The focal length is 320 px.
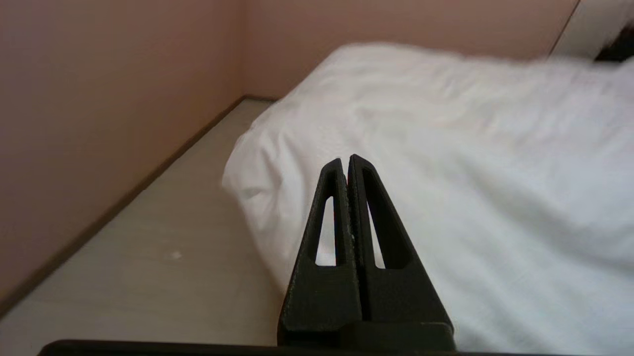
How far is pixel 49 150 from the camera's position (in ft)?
3.15

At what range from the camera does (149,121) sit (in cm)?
138.1

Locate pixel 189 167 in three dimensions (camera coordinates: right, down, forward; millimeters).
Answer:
(-571, -67, 1429)

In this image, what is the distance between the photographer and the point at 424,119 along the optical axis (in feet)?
2.00

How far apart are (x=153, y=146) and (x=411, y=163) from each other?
4.284 ft

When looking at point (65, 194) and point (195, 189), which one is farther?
point (195, 189)

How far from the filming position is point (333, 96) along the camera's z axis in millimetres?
679

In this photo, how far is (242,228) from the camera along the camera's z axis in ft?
3.87

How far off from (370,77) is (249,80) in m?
1.80

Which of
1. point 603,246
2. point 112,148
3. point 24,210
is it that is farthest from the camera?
point 112,148

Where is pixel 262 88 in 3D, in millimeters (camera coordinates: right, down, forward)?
(-429, -730, 2486)

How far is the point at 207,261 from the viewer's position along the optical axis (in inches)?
41.77

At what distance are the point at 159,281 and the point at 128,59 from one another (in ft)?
2.72

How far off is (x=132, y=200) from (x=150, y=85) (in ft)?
1.59

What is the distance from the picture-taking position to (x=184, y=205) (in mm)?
1239

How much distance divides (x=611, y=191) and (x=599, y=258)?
110 millimetres

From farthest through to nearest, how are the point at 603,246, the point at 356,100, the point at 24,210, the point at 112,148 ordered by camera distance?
the point at 112,148 → the point at 24,210 → the point at 356,100 → the point at 603,246

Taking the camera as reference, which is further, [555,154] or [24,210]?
[24,210]

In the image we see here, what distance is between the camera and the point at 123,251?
3.500 ft

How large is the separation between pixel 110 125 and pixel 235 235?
0.62m

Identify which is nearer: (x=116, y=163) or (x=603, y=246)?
(x=603, y=246)

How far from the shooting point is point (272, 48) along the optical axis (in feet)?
7.37

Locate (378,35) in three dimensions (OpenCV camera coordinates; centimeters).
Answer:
(38.2, -92.6, 201.4)
